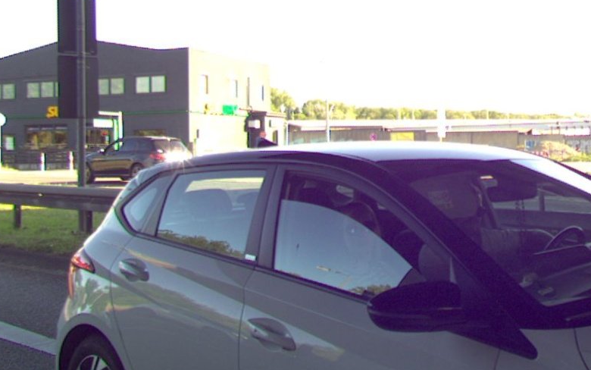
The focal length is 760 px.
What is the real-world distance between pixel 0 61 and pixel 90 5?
47765 millimetres

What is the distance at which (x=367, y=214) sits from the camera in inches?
168

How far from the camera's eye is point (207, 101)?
51700 mm

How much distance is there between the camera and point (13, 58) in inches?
2186

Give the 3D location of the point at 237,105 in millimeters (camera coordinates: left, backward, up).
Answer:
(3851, -54638, 5568)

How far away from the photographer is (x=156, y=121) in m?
50.3

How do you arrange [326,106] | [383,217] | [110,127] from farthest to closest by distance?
[326,106]
[110,127]
[383,217]

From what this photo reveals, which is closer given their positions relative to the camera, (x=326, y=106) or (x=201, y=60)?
(x=201, y=60)

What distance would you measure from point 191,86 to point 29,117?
41.7 ft

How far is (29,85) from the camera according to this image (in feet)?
181

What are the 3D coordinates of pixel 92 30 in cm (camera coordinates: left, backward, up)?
(297, -1188, 227)

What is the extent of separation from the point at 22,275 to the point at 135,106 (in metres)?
43.0

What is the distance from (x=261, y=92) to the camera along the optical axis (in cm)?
5794

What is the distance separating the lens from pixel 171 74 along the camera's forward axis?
49.6 metres

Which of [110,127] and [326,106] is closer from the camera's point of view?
[110,127]

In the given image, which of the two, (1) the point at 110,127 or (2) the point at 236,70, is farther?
(2) the point at 236,70

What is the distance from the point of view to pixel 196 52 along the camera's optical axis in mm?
50054

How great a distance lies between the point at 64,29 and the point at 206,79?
3992 cm

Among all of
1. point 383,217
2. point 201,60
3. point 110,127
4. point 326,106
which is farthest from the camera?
point 326,106

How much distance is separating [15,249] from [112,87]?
43151 millimetres

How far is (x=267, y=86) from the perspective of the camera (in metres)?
58.3

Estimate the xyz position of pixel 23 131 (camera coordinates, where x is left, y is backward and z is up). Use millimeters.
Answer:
(18086, -55530, 3708)

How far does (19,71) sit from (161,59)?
11416 millimetres
